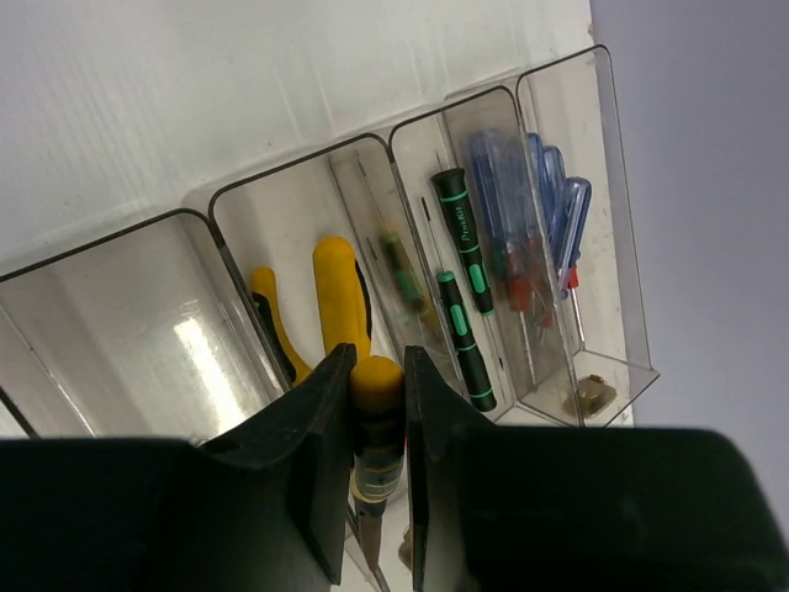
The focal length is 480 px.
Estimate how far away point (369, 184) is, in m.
0.265
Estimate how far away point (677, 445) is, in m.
0.034
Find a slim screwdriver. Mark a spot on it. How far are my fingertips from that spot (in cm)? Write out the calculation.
Where the fingertips would meet: pixel (378, 355), depth ≈ 14.9 cm
Slim screwdriver: pixel (470, 357), depth ≈ 30.8 cm
Ahead = object depth - fingertip depth = 30.8 - 14.9 = 15.9 cm
Right of the fingertips ≈ 5.2 cm
Down from the fingertips ≈ 1.9 cm
Distance = sqrt(ahead^2 + right^2 + down^2) = sqrt(15.9^2 + 5.2^2 + 1.9^2) = 16.8 cm
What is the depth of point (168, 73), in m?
0.207
